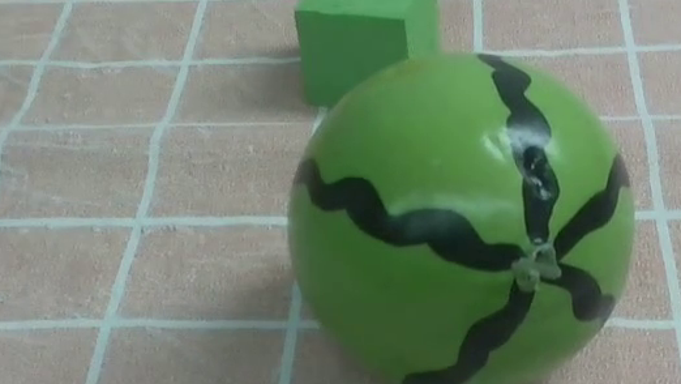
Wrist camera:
I'm trying to figure out if point (231, 331) or the toy watermelon at (459, 222) is closer to the camera. Which?
toy watermelon at (459, 222)
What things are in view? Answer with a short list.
Green ball with black wavy stripes, green block, tiled surface with pale lines
Please tell me the depth of point (132, 20) as seen from the camera. Measure in cm.
41.1
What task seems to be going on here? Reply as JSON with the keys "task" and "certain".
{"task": "possibly approaching the round striped object to pick it up", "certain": false}
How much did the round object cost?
Can't tell from the photo.
Is point (298, 304) at a shallower depth than point (350, 239)? Reply YES or NO.
NO
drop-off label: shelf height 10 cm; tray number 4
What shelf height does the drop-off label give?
10 cm
